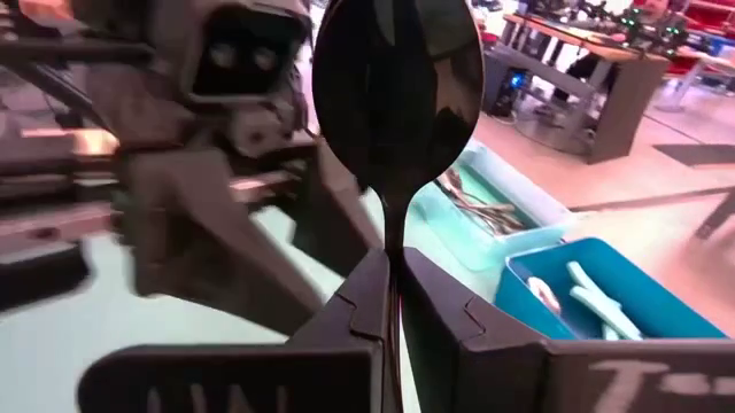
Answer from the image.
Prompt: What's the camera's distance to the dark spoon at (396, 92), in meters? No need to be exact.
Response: 0.09m.

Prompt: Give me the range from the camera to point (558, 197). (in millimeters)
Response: It's about 2818mm away.

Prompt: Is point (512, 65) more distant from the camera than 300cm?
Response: Yes

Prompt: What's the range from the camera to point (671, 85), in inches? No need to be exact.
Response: It's 202in away.

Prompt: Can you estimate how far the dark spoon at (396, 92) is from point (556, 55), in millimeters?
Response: 4648mm

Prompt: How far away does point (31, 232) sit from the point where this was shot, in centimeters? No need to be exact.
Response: That's 11cm.

